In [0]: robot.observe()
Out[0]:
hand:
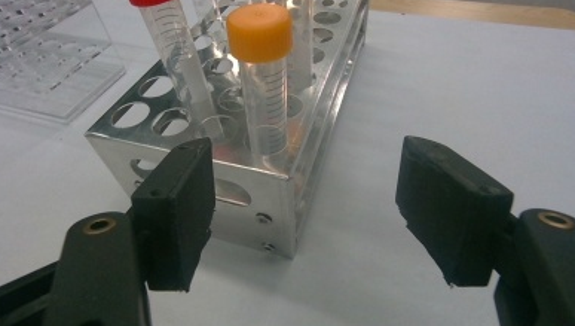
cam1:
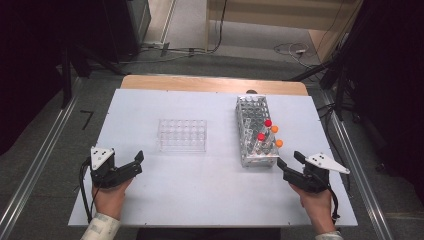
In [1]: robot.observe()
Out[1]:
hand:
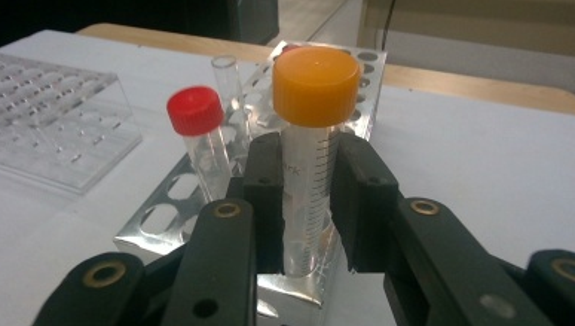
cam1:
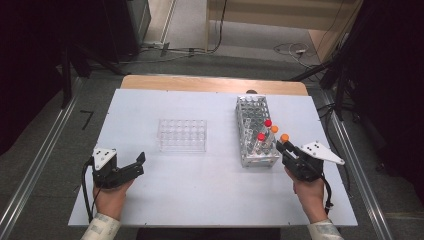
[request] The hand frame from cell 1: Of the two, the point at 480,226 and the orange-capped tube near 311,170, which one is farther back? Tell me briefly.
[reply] The farther one is the point at 480,226.
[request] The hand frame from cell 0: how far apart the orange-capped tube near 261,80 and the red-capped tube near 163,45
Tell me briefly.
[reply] Around 0.06 m, point to point.
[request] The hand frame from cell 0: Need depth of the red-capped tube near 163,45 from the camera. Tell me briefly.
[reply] I'd estimate 0.14 m.
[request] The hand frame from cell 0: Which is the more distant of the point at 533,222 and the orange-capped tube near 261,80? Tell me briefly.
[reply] The orange-capped tube near 261,80 is more distant.
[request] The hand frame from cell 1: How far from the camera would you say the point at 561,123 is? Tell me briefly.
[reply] Looks like 0.34 m.
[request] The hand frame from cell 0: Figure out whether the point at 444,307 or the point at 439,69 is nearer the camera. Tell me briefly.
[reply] Should be the point at 444,307.
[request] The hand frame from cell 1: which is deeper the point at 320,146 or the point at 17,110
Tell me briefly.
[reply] Probably the point at 17,110.
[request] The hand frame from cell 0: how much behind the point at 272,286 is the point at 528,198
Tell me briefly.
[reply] Just about 0.03 m.
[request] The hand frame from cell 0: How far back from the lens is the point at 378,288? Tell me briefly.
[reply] That's 0.17 m.
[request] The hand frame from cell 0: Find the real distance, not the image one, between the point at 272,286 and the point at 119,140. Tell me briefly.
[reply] Best guess: 0.11 m.
